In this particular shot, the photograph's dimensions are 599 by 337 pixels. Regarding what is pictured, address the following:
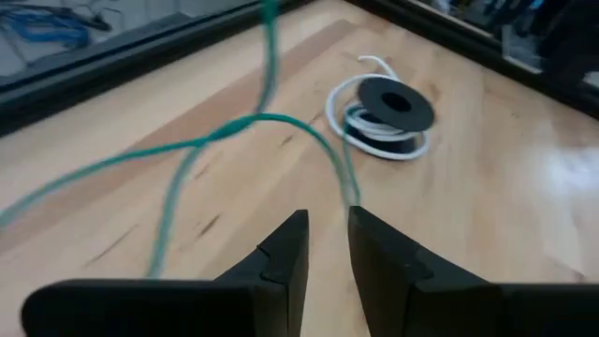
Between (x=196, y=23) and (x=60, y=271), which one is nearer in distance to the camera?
(x=60, y=271)

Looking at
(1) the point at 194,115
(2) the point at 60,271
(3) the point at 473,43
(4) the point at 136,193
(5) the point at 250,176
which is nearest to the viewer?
(2) the point at 60,271

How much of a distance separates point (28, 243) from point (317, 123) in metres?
0.19

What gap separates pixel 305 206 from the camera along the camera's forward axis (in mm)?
192

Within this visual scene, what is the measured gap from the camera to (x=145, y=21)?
1663 millimetres

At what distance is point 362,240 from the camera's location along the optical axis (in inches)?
3.41

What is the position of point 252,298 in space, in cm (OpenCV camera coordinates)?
(-0.6, 1.4, 3.4)

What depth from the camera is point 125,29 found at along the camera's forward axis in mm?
1563

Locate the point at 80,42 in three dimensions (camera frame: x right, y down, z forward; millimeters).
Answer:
(-1038, -602, 1403)

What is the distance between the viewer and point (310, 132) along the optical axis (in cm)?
24.1

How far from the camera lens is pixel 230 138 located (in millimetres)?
215

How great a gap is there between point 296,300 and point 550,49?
540mm

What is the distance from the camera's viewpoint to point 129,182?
17.1cm

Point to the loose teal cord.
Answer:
[262, 118]

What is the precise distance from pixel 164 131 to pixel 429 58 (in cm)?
35.6

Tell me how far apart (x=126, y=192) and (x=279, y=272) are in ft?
0.46

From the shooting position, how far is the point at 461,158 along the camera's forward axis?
0.27 meters

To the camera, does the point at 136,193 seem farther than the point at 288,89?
No
